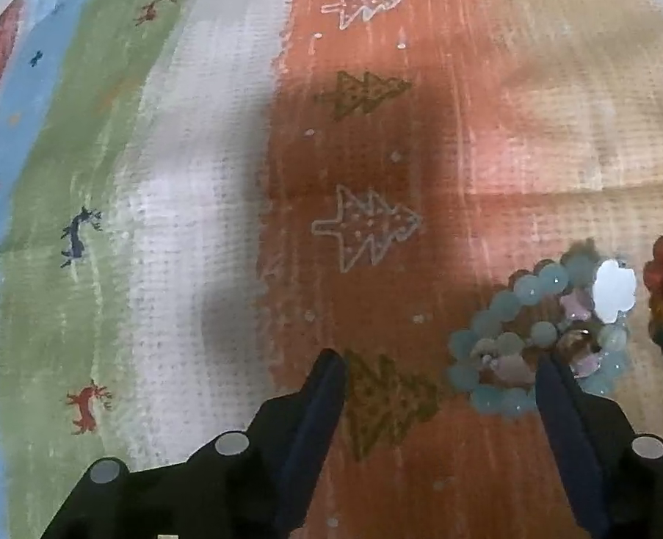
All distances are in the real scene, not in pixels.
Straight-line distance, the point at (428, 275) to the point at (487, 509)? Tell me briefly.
approx 0.089 m
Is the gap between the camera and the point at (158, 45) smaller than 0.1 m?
No
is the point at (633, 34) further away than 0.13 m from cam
Yes
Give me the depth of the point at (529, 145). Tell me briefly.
Somewhere near 0.168 m.
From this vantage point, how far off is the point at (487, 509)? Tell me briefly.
Estimated at 0.134 m.
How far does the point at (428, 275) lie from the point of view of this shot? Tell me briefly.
0.164 m.
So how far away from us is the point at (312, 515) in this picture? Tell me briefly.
0.144 m.
